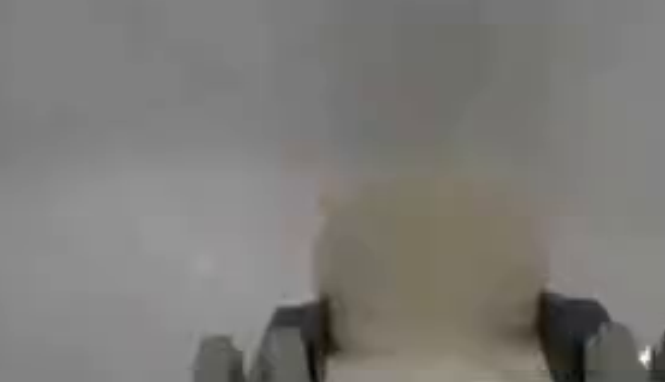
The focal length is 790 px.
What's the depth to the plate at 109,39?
Around 0.240 meters.
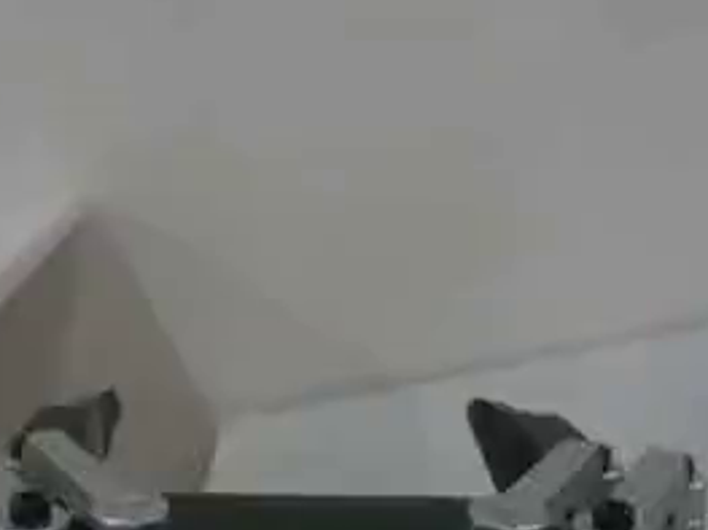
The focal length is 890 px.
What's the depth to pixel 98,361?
Around 0.697 meters.
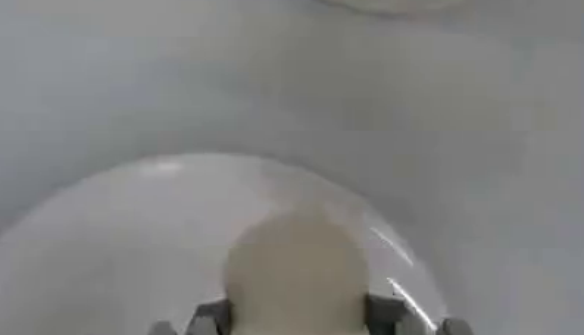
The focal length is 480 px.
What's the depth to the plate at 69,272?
Around 0.250 meters.
